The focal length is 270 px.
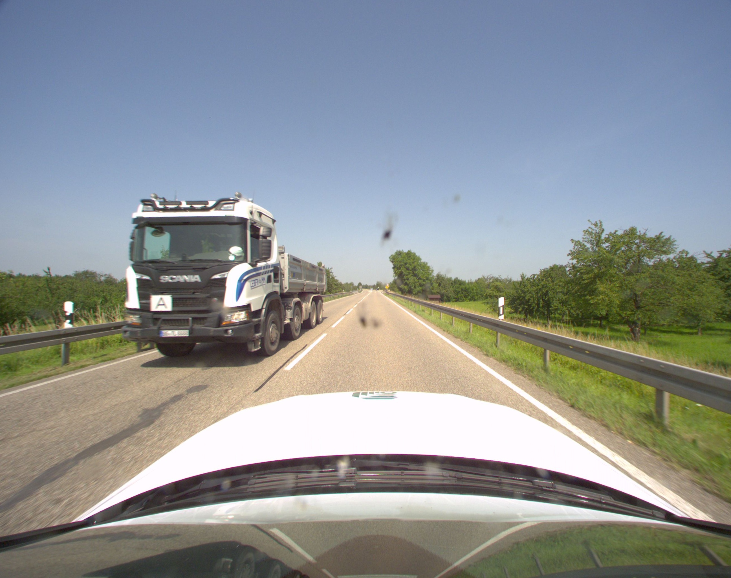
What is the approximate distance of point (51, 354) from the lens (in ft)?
22.7

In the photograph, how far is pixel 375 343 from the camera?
758cm

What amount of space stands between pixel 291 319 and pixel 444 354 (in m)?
4.36

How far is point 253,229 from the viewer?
632cm

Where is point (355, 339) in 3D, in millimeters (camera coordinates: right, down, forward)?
(-463, 1525, 8179)

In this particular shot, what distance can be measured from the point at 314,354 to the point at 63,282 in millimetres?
56640

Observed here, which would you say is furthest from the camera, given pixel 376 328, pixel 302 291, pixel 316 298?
pixel 316 298

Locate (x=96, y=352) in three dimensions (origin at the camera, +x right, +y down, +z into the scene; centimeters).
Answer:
(-774, 181, 773)

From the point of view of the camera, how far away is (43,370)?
595 cm

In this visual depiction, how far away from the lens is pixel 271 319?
6.34 m

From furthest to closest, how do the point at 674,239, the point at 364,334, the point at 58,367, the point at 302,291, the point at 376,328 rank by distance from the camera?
the point at 674,239, the point at 376,328, the point at 302,291, the point at 364,334, the point at 58,367

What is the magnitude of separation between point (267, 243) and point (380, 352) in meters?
4.44

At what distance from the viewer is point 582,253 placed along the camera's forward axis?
22885 millimetres

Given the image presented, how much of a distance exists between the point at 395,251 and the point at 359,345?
50.7m

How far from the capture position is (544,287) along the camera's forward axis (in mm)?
33851

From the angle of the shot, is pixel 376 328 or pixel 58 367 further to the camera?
pixel 376 328

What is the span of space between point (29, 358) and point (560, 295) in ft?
125

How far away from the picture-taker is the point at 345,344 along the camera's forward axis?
7.51 meters

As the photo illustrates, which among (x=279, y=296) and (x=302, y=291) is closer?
(x=279, y=296)

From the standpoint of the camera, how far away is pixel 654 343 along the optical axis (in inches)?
887

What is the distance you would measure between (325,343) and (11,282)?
1045 centimetres

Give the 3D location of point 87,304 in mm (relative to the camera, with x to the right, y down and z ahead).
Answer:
(-26088, 1544, 25192)

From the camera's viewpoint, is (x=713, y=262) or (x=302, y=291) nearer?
(x=302, y=291)
